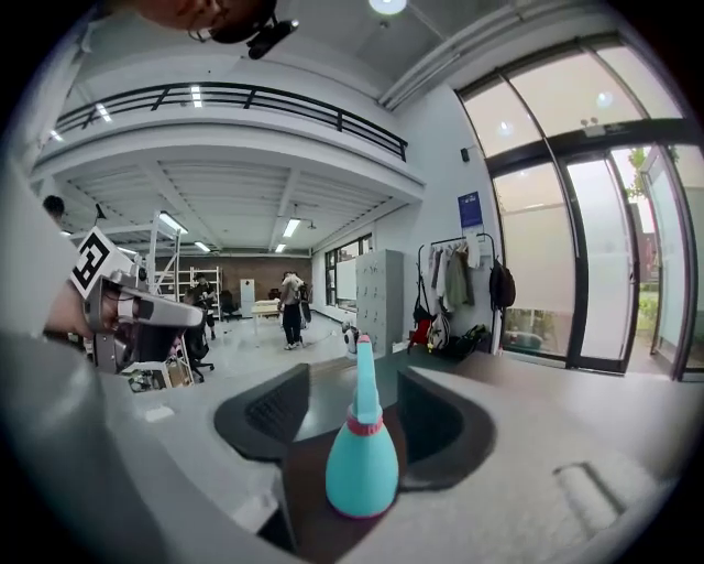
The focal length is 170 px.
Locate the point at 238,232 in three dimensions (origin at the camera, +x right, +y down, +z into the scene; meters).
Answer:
(-3.220, -1.474, 3.988)

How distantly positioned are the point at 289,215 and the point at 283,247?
2.02 meters

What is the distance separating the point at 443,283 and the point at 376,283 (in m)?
1.25

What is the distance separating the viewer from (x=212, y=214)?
8.913ft

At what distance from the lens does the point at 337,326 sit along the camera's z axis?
4758 mm

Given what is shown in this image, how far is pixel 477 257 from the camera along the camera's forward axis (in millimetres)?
1552

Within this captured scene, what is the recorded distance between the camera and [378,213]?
318.8cm

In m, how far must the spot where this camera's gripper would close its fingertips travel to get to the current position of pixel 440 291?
1.89

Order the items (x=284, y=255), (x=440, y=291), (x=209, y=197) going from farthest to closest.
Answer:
(x=284, y=255)
(x=209, y=197)
(x=440, y=291)

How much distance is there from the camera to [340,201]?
290.9 cm

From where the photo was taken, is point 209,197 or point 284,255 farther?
point 284,255

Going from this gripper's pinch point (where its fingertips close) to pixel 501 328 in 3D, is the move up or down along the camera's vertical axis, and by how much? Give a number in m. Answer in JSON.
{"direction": "down", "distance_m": 0.495}

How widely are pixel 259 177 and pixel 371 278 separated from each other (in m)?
2.39

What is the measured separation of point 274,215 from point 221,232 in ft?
6.63

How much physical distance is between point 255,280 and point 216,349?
3.14 meters

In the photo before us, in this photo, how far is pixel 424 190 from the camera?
7.596ft

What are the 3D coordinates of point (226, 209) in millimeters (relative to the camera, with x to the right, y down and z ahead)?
(-2521, -1502, 2650)

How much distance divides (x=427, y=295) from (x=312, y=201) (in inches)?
100.23

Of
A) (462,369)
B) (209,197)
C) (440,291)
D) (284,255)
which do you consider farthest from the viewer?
(284,255)

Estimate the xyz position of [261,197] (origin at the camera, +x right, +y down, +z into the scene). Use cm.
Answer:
(-161.6, -154.1, 249.8)

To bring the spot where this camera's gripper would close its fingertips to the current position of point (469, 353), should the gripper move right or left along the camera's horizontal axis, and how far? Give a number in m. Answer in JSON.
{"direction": "right", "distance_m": 1.285}

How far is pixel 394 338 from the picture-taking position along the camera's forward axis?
2753mm

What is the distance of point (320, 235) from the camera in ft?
16.34

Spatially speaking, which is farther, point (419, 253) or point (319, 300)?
point (319, 300)

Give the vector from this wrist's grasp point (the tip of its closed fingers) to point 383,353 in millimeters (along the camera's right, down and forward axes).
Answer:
(514, 1095, 2601)

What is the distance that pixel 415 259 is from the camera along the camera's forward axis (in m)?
2.60

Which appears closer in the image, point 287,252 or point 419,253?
point 419,253
